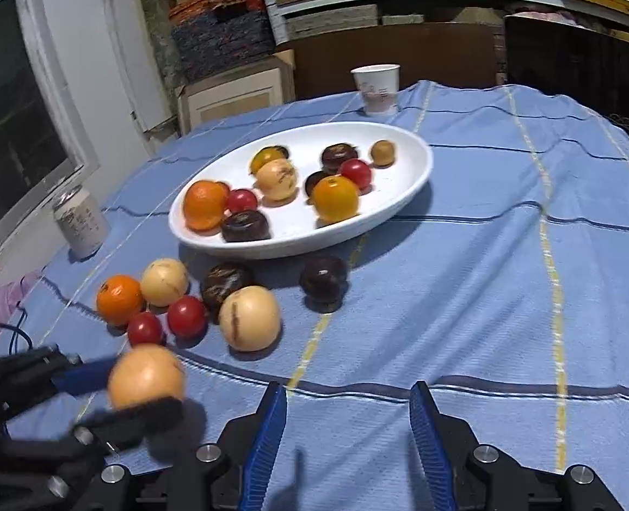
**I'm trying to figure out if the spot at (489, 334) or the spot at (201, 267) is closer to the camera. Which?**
the spot at (489, 334)

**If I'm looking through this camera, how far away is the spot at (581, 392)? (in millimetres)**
122 millimeters

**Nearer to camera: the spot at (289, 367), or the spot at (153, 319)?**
the spot at (289, 367)

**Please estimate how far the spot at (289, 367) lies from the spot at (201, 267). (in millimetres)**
146 millimeters

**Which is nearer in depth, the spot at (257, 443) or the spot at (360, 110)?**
the spot at (257, 443)

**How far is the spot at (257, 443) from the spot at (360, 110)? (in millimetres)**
582 millimeters

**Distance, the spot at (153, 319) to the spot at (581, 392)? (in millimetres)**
275 millimeters

